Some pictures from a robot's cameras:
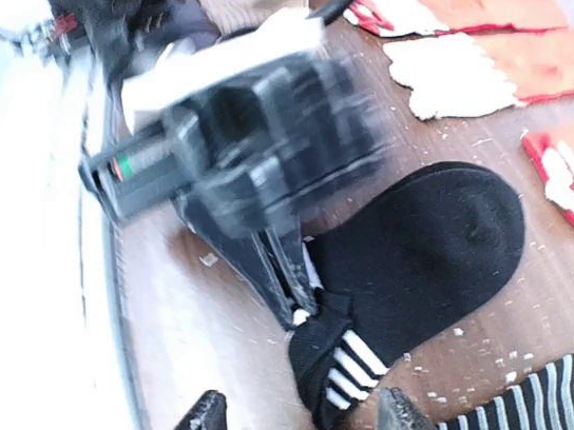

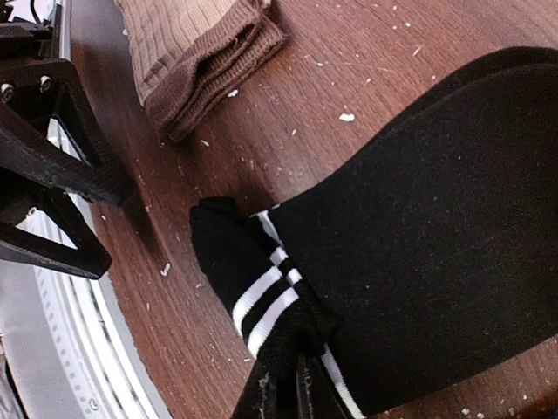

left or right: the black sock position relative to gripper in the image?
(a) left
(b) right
(b)
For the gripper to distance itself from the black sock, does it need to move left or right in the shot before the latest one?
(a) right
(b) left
(b)
